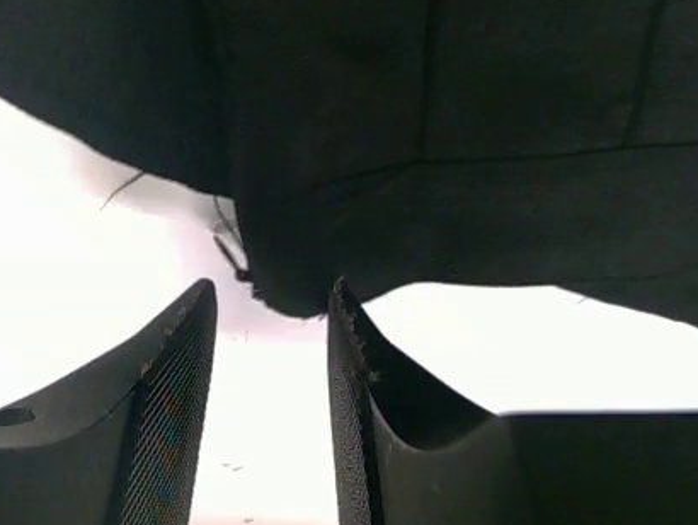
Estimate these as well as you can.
The actual distance between point (286, 447) and the clothing seen at (431, 21) is close to 16cm.
distance from point (194, 173) to point (663, 196) is roughly 12cm
Measured point to point, point (92, 375) and point (400, 426) are 4cm apart.
